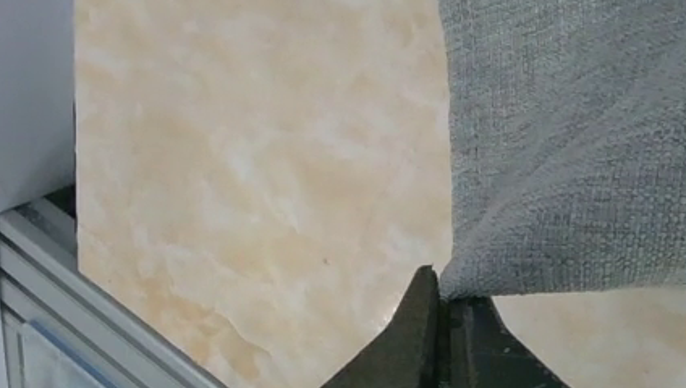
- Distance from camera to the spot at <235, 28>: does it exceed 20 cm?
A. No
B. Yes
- B
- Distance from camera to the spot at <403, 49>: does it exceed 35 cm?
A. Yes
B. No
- B
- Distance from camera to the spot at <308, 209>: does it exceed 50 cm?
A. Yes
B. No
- B
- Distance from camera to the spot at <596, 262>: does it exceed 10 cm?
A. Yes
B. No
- A
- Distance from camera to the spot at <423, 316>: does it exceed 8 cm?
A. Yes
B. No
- A
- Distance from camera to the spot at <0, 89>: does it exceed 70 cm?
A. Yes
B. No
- B
